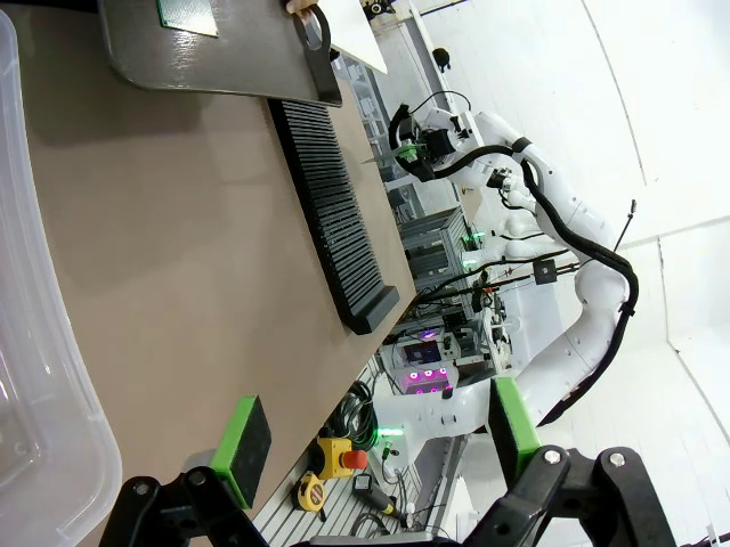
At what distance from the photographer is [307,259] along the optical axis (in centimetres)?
64.4

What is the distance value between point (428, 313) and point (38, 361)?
270.6 centimetres

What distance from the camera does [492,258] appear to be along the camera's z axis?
8.703ft

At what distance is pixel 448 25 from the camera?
135.06 inches

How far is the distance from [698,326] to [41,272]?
197.53 inches

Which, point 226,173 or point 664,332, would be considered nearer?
point 226,173

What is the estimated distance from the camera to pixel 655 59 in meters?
2.79

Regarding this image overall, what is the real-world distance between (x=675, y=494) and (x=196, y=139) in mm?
3109

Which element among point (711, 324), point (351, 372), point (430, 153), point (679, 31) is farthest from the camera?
point (711, 324)

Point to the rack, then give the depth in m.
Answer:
(331, 217), 0.707 m

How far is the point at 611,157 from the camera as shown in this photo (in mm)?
3328

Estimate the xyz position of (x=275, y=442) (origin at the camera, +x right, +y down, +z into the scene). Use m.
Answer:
(-0.109, 0.200, 0.472)

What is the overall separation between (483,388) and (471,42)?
362.9 centimetres

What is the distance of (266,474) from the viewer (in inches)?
17.40

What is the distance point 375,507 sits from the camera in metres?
0.87

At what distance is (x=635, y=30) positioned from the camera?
9.046ft

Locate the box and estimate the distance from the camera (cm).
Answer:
[34, 376], 20.1 cm

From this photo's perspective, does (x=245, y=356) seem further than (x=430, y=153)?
No

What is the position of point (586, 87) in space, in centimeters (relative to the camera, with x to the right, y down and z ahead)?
(207.1, -179.6, 318.3)
